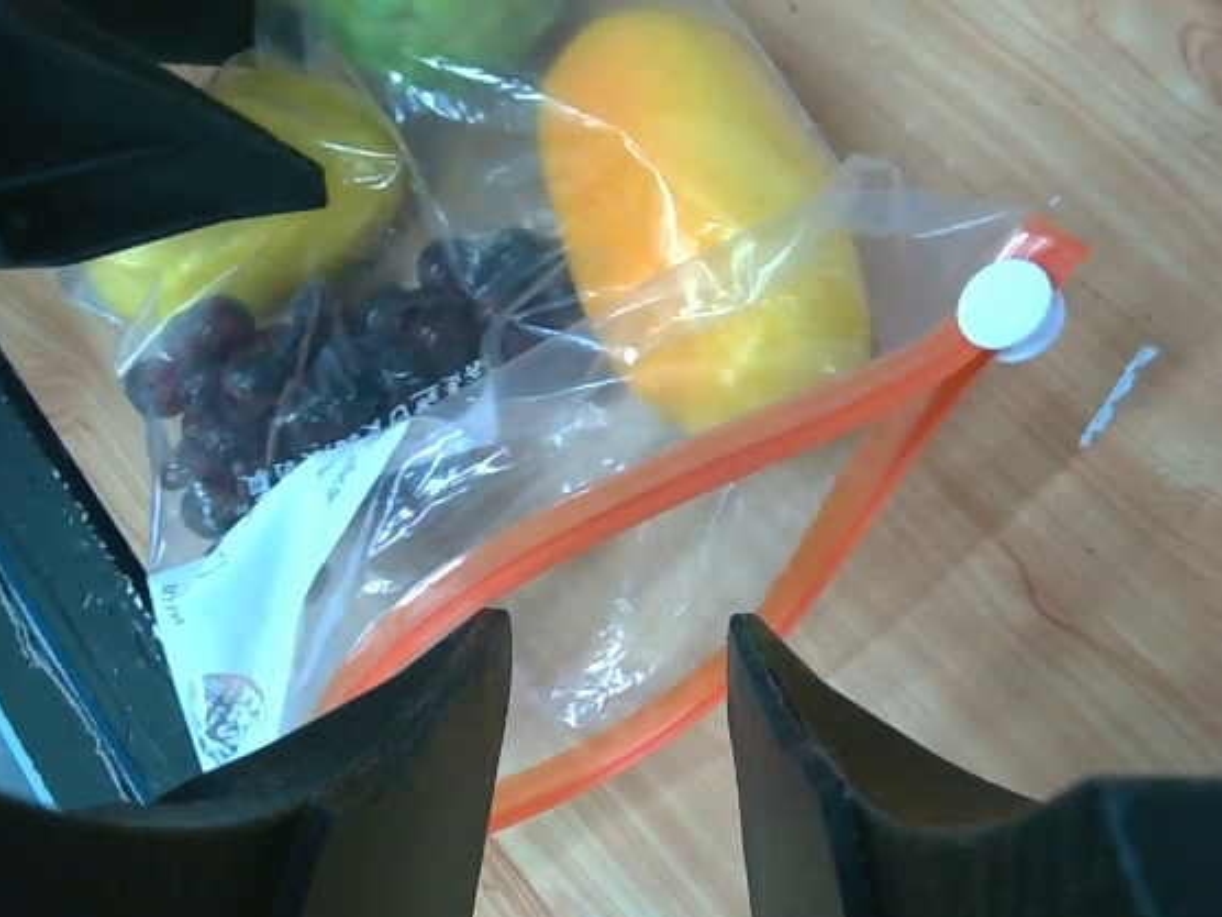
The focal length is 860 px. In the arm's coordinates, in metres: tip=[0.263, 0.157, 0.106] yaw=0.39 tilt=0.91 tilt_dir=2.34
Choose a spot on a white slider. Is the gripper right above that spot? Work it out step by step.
White slider: at (1007, 306)
Spot straight below the gripper: (774, 581)
Error right in the picture ≈ 0.060 m
Error up in the picture ≈ 0.057 m
Picture right, in the arm's axes = (cos(yaw), sin(yaw)) = (cos(0.39), sin(0.39)) = (0.925, 0.380)
Picture up, in the arm's axes = (-sin(yaw), cos(yaw)) = (-0.380, 0.925)
Move = error right × picture right + error up × picture up = 0.060 × (0.925, 0.380) + 0.057 × (-0.380, 0.925) = (0.034, 0.076) m
New position = tip + move = (0.263, 0.157) + (0.034, 0.076) = (0.297, 0.233) m
Length of the move = √(0.034² + 0.076²) = 0.083 m
Lined up (within 0.02 m)? 0.083 ≥ 0.02, so no
